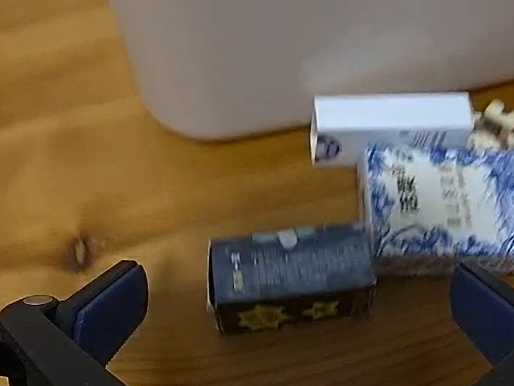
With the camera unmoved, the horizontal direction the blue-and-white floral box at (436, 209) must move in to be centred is left.
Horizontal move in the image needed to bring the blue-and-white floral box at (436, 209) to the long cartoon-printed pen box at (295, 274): left.
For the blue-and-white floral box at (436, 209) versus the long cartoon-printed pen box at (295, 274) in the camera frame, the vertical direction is up.
